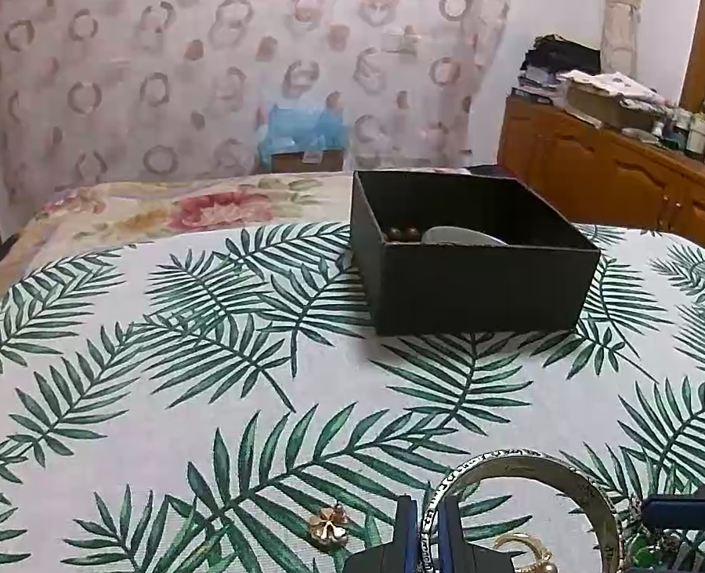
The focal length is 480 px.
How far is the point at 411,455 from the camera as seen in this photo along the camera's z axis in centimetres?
19.2

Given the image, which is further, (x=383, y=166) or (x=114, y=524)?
(x=383, y=166)

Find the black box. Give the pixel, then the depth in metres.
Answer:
(467, 266), 0.246 metres

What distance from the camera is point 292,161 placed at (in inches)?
76.71

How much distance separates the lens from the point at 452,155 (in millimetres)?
2271

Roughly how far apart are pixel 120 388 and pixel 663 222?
163.9 centimetres

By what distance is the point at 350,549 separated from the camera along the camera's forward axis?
153 mm

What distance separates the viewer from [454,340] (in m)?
0.264

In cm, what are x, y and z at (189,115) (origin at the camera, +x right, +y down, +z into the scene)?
(-71.9, -76.8, 194.5)

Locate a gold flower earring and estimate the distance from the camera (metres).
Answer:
(329, 528), 0.156 metres

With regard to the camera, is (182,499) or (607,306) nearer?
(182,499)

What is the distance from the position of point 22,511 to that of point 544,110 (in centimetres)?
225.0

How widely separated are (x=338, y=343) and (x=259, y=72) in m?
1.997

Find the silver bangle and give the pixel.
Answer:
[557,479]

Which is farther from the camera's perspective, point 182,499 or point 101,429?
point 101,429

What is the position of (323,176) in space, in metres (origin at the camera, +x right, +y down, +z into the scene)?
(-0.094, -0.334, 1.439)

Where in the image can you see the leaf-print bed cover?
(115, 343)

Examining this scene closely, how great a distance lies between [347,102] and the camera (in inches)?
82.77

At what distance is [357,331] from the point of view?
0.270 m

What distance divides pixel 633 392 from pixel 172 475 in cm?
23.9

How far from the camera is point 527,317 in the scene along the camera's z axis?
0.884 feet
